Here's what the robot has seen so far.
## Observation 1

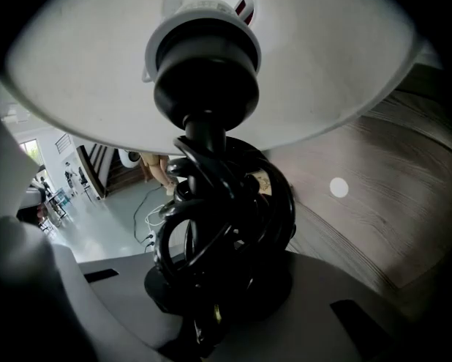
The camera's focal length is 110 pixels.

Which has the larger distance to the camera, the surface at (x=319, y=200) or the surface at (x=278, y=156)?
The surface at (x=278, y=156).
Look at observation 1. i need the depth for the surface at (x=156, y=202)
1272 mm.
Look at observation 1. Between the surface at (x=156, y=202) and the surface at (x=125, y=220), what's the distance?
472 mm.
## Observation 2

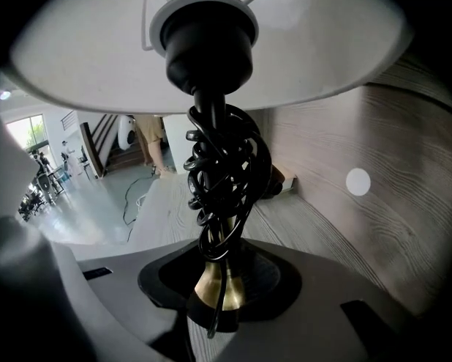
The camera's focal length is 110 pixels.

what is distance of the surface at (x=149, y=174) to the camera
1521 mm.
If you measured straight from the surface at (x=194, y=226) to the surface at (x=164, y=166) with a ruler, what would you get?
1347 mm.
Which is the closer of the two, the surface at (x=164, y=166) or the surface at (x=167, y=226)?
The surface at (x=167, y=226).
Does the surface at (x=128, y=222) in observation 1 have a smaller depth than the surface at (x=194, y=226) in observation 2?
No.
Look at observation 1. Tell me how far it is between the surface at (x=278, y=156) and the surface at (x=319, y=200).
205 mm.
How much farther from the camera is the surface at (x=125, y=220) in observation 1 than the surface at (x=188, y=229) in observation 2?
815 mm.
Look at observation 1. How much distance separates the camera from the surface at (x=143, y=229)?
885 mm.
